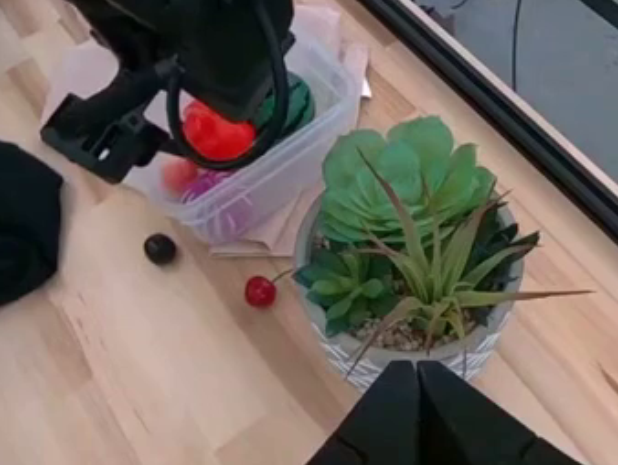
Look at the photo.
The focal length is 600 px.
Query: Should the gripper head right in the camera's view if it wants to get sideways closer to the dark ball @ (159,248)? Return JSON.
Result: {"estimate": "no"}
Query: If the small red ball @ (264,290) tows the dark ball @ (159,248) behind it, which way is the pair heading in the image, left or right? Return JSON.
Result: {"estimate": "right"}
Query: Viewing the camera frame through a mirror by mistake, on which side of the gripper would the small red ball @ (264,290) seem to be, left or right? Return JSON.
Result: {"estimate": "right"}
